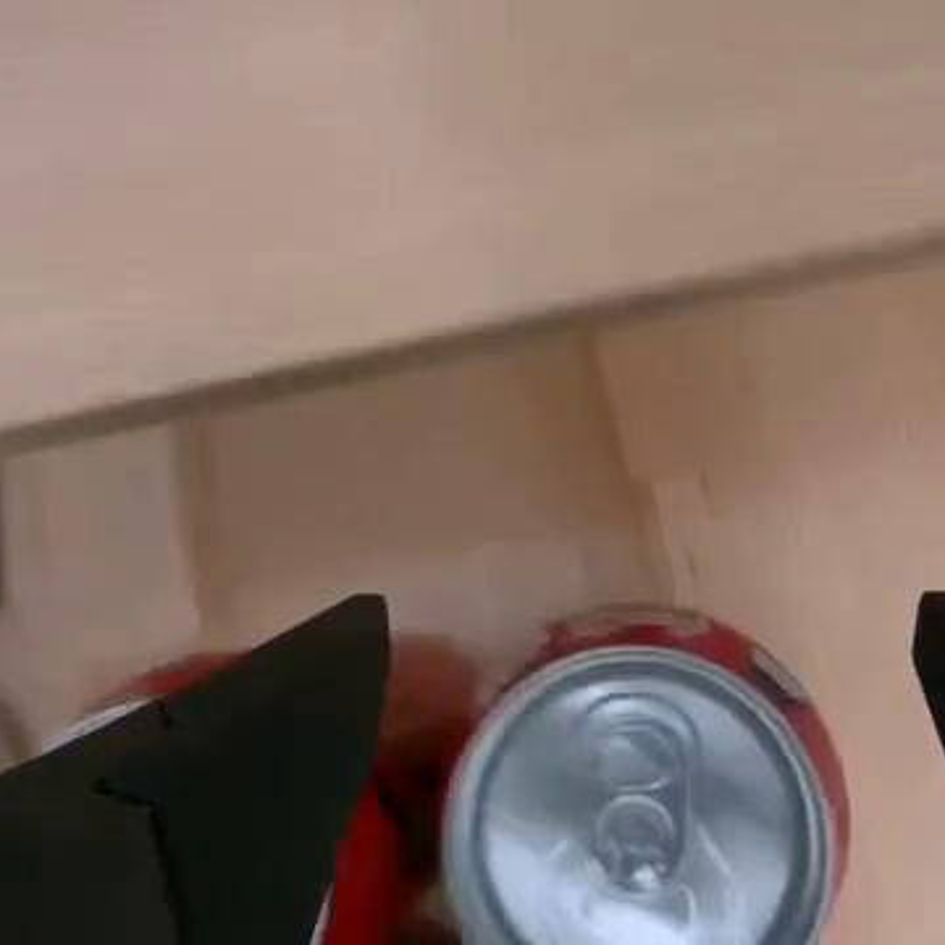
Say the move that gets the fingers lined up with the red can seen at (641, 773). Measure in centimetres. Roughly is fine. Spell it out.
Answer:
zero centimetres to the left, three centimetres down
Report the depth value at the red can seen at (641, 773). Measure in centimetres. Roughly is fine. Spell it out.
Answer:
thirteen centimetres
